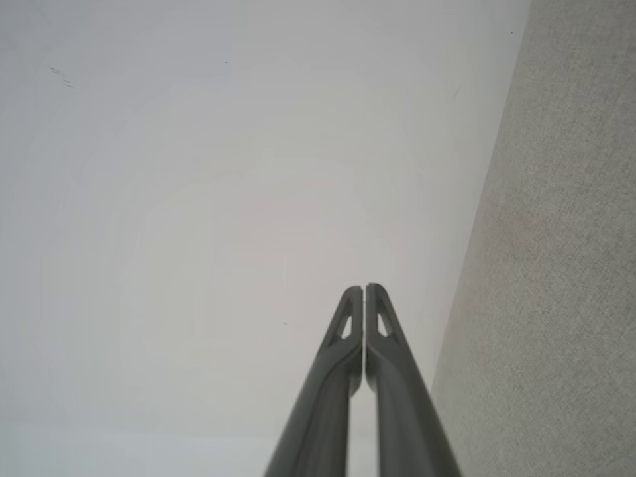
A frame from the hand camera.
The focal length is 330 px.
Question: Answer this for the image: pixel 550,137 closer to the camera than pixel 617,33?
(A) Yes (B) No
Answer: (B) No

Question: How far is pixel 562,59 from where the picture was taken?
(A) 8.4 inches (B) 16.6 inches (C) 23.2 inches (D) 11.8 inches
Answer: (A) 8.4 inches

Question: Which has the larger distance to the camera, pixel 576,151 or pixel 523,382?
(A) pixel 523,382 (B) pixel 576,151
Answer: (A) pixel 523,382

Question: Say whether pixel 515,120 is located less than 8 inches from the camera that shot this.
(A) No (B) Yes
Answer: (A) No

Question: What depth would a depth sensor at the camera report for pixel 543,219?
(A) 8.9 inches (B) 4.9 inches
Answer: (A) 8.9 inches

